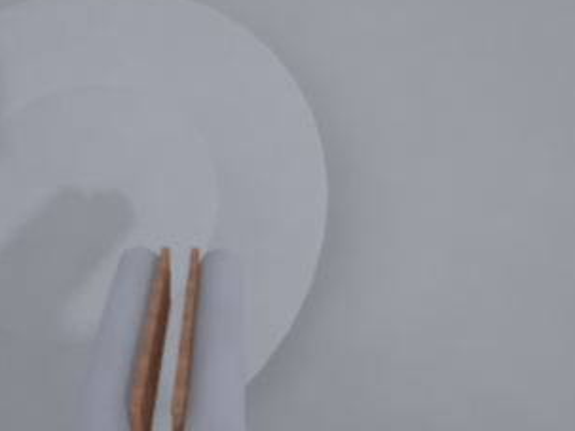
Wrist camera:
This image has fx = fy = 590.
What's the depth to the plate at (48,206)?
8.4 inches

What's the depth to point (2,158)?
8.6 inches

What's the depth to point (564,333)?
7.9 inches

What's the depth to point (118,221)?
8.3 inches

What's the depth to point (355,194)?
8.5 inches

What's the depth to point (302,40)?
9.4 inches

